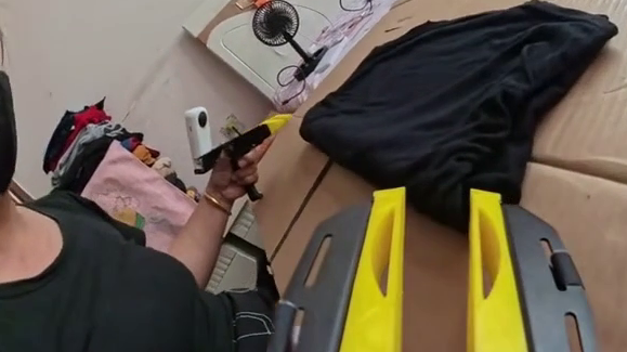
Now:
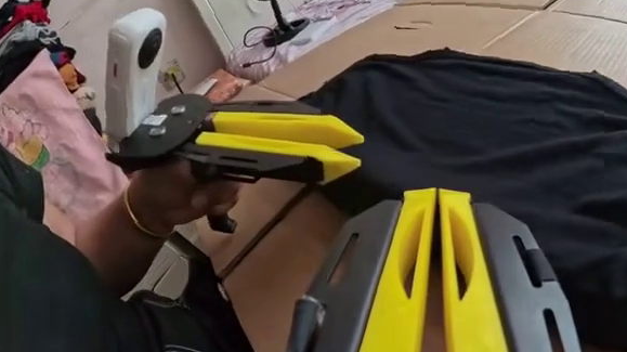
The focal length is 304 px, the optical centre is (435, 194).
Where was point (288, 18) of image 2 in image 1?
[311, 51]
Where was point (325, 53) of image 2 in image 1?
[337, 70]
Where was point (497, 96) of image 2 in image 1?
[435, 66]
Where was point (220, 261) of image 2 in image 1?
[268, 251]
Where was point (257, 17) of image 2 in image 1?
[285, 59]
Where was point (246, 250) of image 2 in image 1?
[283, 238]
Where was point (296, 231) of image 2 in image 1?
[309, 215]
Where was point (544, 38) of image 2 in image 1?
out of view
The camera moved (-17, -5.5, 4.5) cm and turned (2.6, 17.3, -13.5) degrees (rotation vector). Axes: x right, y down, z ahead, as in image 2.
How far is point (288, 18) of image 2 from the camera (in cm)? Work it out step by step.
Match in image 1: (311, 51)
Lens distortion: too large to triangulate
Estimated depth: about 112.0 cm
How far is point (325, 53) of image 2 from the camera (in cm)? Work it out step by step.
Match in image 1: (337, 70)
Lens distortion: too large to triangulate
Estimated depth: about 74.0 cm
